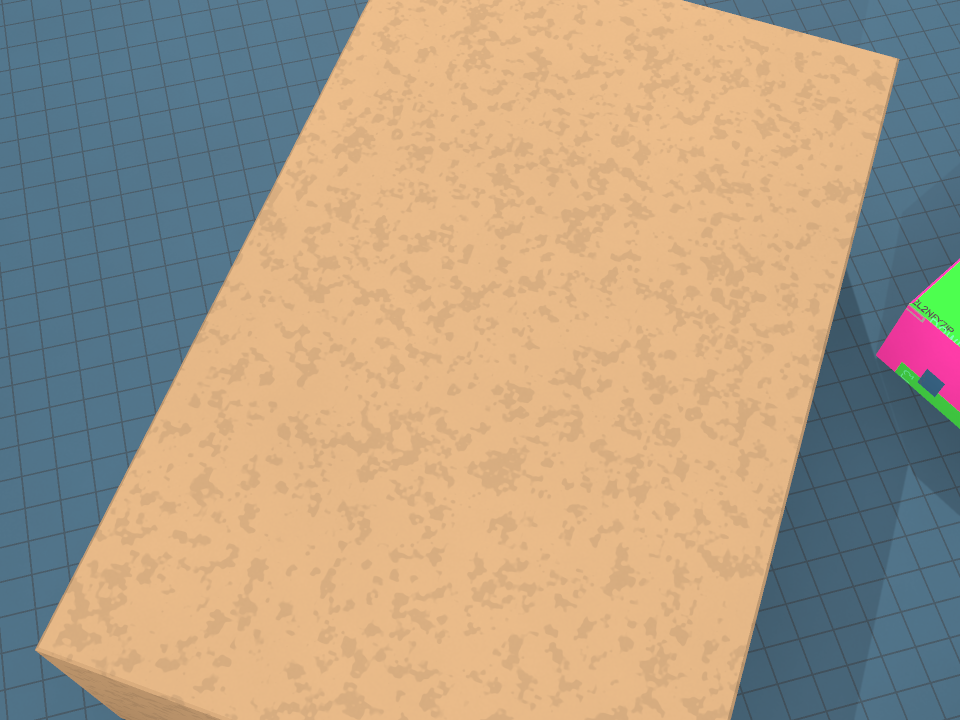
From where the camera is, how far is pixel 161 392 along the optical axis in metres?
0.416

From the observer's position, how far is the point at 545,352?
13.01 inches

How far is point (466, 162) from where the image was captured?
0.357 meters

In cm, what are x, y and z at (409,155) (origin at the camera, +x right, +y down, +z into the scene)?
(-2.0, -5.8, 35.8)

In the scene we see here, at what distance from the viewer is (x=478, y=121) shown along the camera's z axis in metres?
0.364

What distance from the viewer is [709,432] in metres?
0.321

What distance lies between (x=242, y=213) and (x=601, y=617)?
0.721 ft

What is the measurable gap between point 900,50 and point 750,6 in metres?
0.060

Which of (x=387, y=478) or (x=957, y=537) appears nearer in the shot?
(x=387, y=478)

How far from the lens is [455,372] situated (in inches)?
12.89

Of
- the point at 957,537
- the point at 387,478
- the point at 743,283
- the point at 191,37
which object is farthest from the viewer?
the point at 191,37

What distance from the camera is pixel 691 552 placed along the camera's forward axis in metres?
0.306

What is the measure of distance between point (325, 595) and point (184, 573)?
3.5 centimetres

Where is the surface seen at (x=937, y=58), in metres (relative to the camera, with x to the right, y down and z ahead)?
(0.177, -0.116, 0.484)

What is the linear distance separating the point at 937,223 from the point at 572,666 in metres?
0.243

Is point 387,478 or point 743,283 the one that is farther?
point 743,283

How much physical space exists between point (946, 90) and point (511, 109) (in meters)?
0.203

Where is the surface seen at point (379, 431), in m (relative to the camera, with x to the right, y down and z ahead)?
(-0.026, 0.018, 0.320)

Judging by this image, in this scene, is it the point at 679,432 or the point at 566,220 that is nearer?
the point at 679,432

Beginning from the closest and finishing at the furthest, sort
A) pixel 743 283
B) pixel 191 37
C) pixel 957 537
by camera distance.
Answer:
pixel 743 283
pixel 957 537
pixel 191 37

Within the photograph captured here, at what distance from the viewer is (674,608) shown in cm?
30.0

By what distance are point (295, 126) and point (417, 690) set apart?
0.246m

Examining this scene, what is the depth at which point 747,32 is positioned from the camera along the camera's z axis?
380 mm
